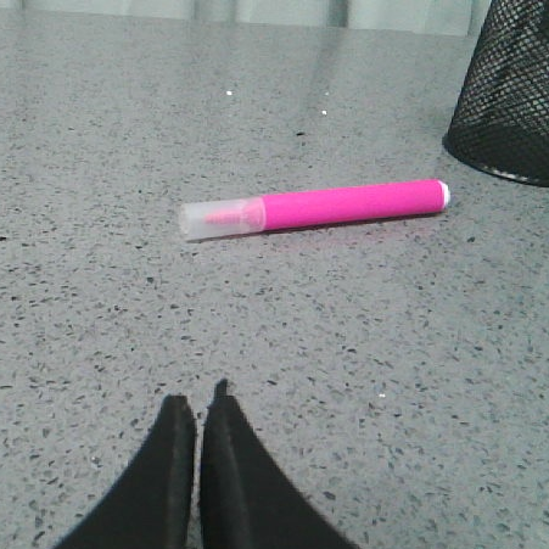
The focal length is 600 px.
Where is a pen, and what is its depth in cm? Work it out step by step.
Position in the image: (315, 208)
Edges: (312, 190), (316, 225)
Size in pixels = √((316 - 312)² + (225 - 190)²) = 35 px
Actual size ≈ 1.6 cm
Distance = focal length × actual size / size in pixels = 600 × 1.6 / 35 = 27.4 cm
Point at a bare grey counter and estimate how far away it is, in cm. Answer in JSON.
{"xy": [31, 306], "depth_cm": 20.9}
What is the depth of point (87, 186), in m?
0.282
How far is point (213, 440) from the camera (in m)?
0.096
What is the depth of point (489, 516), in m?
0.155
